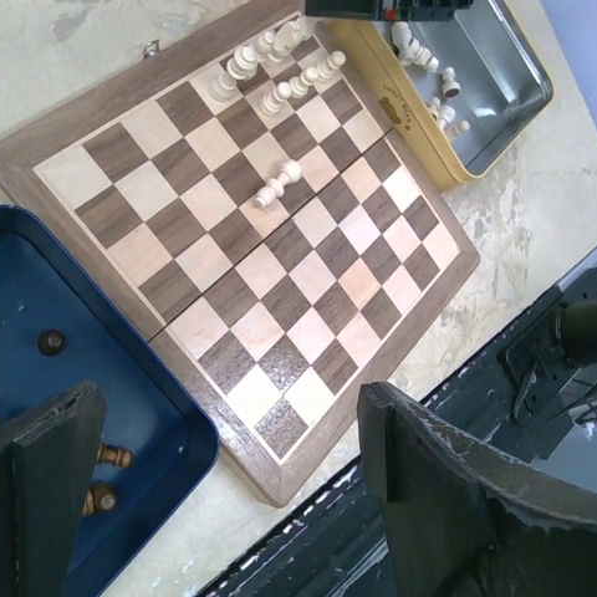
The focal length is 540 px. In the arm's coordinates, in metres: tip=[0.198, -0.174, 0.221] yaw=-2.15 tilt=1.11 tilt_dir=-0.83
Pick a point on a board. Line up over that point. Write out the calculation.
Board: at (297, 335)
Spot straight below the gripper: (97, 409)
Gap right in the picture ≈ 0.130 m
Gap up in the picture ≈ 0.054 m
Picture right, in the arm's axes = (cos(yaw), sin(yaw)) = (cos(-2.15), sin(-2.15)) = (-0.547, -0.837)
Picture up, in the arm's axes = (-sin(yaw), cos(yaw)) = (0.837, -0.547)
Move = gap right × picture right + gap up × picture up = 0.130 × (-0.547, -0.837) + 0.054 × (0.837, -0.547) = (-0.026, -0.138) m
New position = tip + move = (0.198, -0.174) + (-0.026, -0.138) = (0.172, -0.312) m
Distance to move = √((-0.026)² + (-0.138)²) = 0.140 m
Already lined up (within 0.02 m)? 0.140 ≥ 0.02, so no
